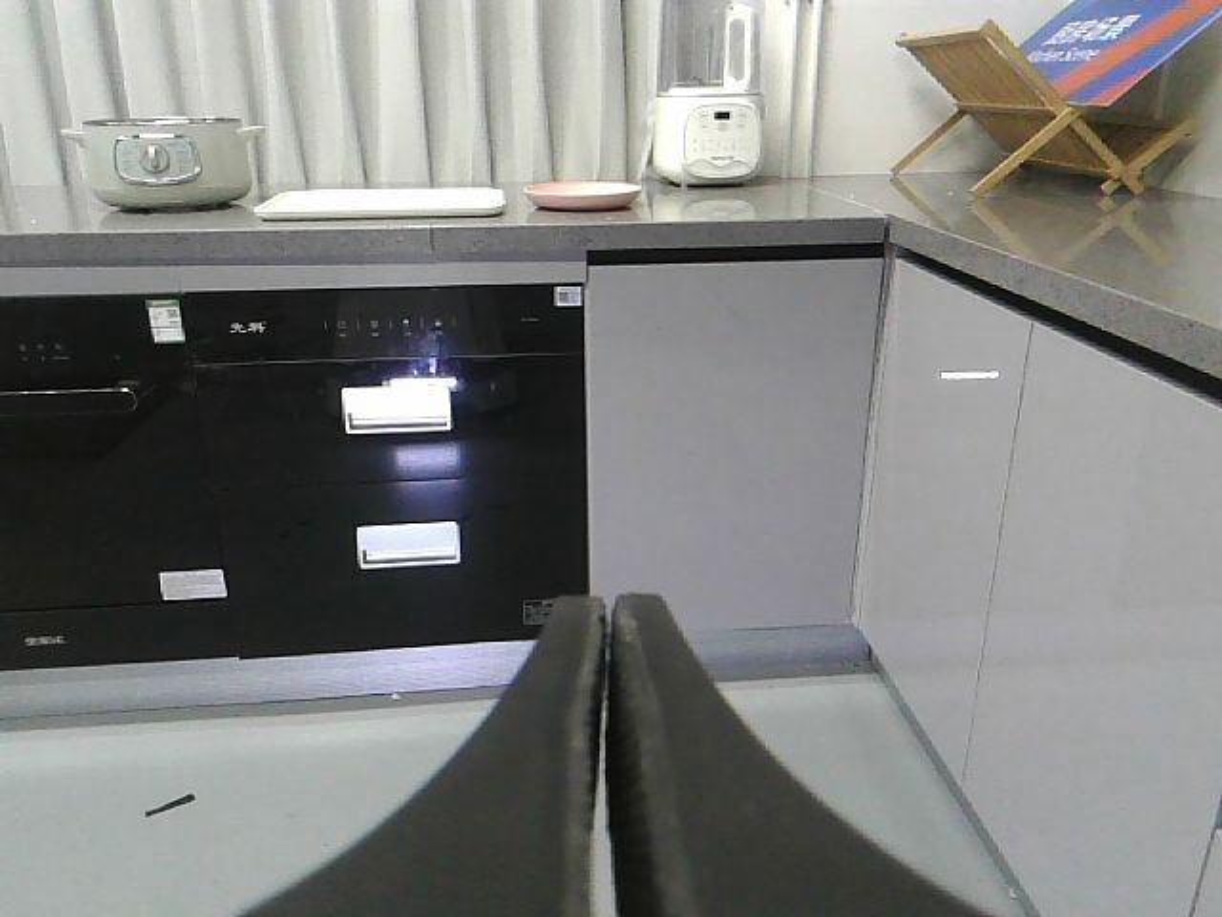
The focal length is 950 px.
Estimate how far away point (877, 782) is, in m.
1.437
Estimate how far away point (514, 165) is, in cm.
198.0
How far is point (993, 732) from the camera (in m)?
1.199
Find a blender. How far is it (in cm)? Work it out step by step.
Position in the image: (711, 104)
Opposite edges: (659, 92), (758, 92)
Size in pixels = 758 − 659 = 99 px
Actual size ≈ 18.3 cm
Distance = focal length × actual size ÷ size in pixels = 950 × 18.3 ÷ 99 = 175.6 cm
